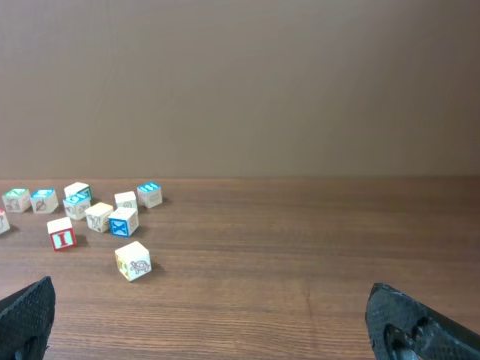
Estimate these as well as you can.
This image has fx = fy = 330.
Could you tell me how far to the left or right the cream cube at <99, 211> is from the fingers?
[A] left by 16.4 cm [B] right by 16.4 cm
=> [A]
In the direction the fingers point, how far is the cream cube at <99, 211> ahead of the jaws?
[A] 52.1 cm [B] 33.7 cm
=> [B]
